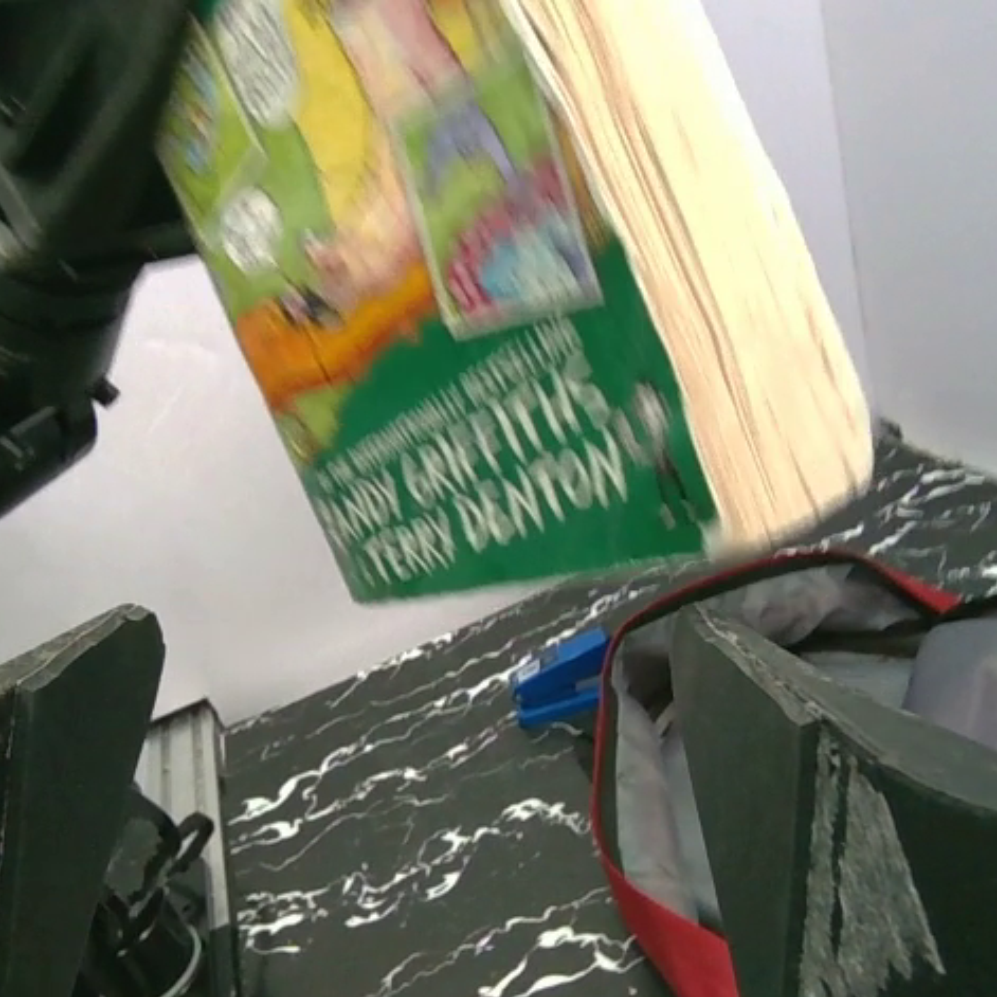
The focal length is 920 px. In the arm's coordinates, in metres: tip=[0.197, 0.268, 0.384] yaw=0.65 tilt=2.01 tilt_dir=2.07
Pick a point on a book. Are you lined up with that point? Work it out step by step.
Book: at (494, 297)
Going straight down, the gripper lands: below the image
Offset right in the image ≈ 0.028 m
Offset up in the image ≈ 0.027 m
Image right, in the arm's axes = (cos(yaw), sin(yaw)) = (cos(0.65), sin(0.65)) = (0.796, 0.605)
Image up, in the arm's axes = (-sin(yaw), cos(yaw)) = (-0.605, 0.796)
Move = offset right × image right + offset up × image up = 0.028 × (0.796, 0.605) + 0.027 × (-0.605, 0.796) = (0.006, 0.038) m
Goal = tip + move = (0.197, 0.268) + (0.006, 0.038) = (0.203, 0.306) m
Length of the move = √(0.006² + 0.038²) = 0.038 m
Lined up (within 0.02 m)? 0.038 ≥ 0.02, so no
